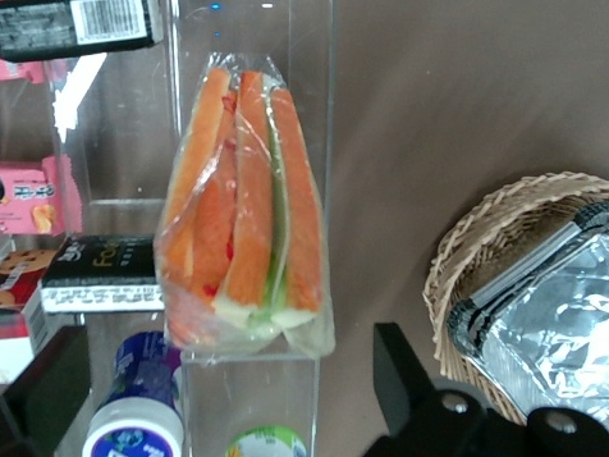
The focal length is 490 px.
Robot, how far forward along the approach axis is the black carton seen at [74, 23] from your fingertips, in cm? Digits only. 8.4
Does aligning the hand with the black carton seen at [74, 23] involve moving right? no
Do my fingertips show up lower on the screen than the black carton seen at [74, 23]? yes
